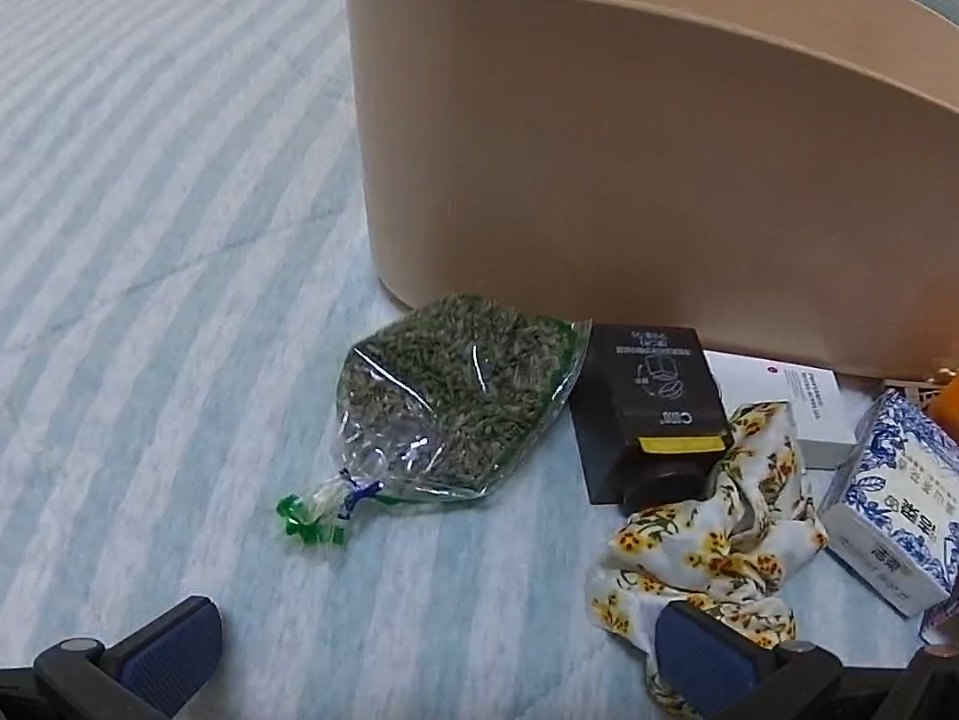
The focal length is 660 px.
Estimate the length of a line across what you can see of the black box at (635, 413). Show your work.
Actual size ≈ 4.1 cm
Edge pixels: (574, 426), (721, 397)
Size in the image = √((721 - 574)² + (426 - 397)²) = 150 px
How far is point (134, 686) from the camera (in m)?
0.099
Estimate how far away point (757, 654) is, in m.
0.099
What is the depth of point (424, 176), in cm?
16.5
